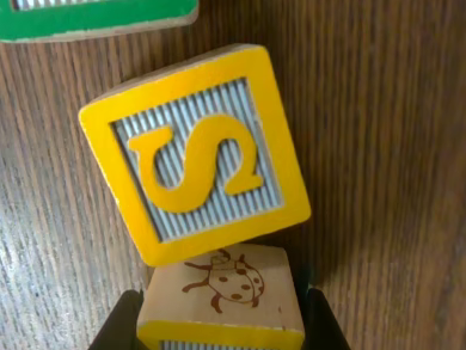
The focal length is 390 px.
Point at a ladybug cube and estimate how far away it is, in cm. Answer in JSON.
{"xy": [220, 325], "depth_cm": 6.7}
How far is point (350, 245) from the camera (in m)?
0.104
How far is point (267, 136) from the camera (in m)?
0.063
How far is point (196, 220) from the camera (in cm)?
6.8
